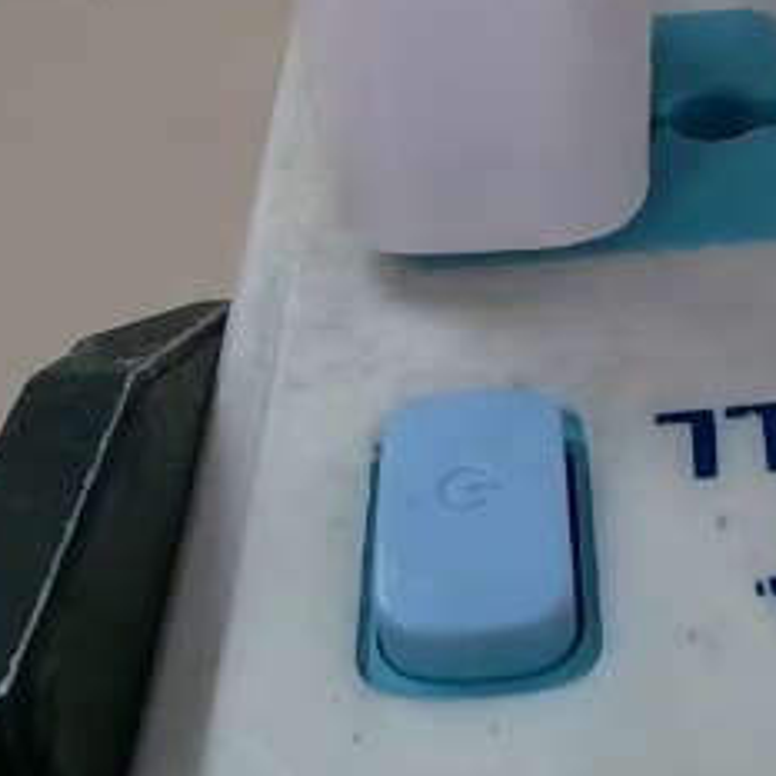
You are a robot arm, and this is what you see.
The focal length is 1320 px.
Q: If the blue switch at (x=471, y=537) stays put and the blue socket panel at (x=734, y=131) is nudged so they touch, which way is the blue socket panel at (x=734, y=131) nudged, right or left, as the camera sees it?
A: Left
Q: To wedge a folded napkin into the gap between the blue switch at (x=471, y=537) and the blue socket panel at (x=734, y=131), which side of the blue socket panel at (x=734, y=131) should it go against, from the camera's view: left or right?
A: Left
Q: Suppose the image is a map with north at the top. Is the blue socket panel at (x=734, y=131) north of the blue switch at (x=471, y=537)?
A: Yes
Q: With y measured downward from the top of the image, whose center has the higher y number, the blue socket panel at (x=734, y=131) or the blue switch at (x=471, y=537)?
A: The blue switch
